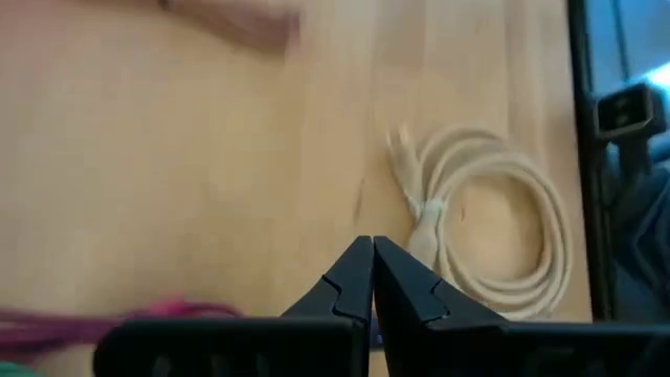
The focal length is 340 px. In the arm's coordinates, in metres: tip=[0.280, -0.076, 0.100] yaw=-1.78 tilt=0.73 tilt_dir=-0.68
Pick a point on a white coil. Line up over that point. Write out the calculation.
White coil: at (492, 236)
Spot straight below the gripper: (287, 271)
Offset right in the picture ≈ 0.170 m
Offset up in the picture ≈ 0.031 m
Picture right, in the arm's axes = (cos(yaw), sin(yaw)) = (cos(-1.78), sin(-1.78)) = (-0.208, -0.978)
Picture up, in the arm's axes = (-sin(yaw), cos(yaw)) = (0.978, -0.208)
Move = offset right × picture right + offset up × picture up = 0.170 × (-0.208, -0.978) + 0.031 × (0.978, -0.208) = (-0.005, -0.173) m
Goal = tip + move = (0.280, -0.076) + (-0.005, -0.173) = (0.275, -0.249) m
Length of the move = √((-0.005)² + (-0.173)²) = 0.173 m
Already lined up (within 0.02 m)? 0.173 ≥ 0.02, so no
